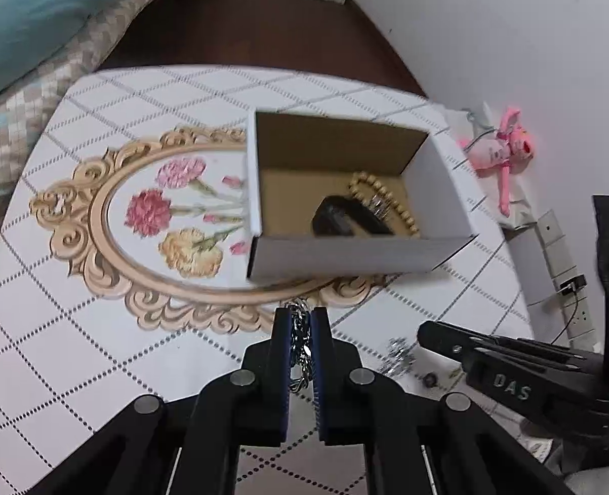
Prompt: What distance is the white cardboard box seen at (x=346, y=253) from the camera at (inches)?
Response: Somewhere near 8.4 in.

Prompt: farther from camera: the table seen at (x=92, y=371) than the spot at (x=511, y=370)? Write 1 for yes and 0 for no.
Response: 1

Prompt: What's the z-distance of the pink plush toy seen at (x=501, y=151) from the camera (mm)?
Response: That's 702 mm.

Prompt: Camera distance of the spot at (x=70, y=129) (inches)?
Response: Estimated at 10.2 in.

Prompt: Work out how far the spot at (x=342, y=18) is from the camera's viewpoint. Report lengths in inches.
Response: Roughly 61.7 in from the viewpoint.

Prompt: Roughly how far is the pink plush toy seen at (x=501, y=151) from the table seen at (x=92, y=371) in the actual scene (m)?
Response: That's roughly 0.941 m.

